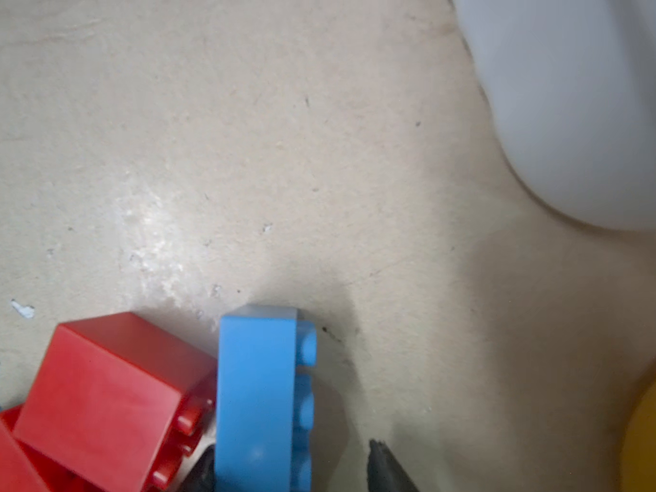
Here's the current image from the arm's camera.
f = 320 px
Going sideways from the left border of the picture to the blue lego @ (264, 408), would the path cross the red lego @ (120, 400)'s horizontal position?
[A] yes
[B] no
[A]
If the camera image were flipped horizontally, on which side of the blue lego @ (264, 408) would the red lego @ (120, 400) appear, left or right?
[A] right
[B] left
[A]
